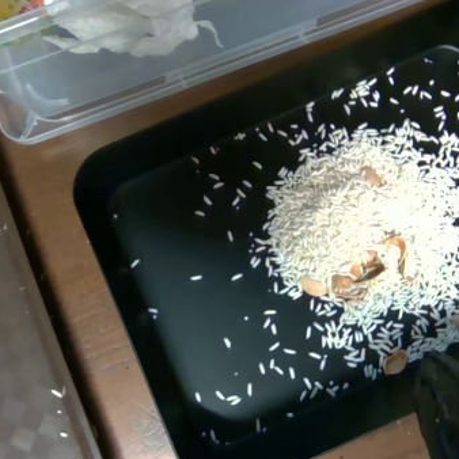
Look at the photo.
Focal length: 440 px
From the wrist camera view, is the black tray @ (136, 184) on the gripper's left side? (Y/N)
Answer:
Y
How far does the hand need to go straight ahead to be even with the black tray? (Unit: centimetres)
Answer:
19.0
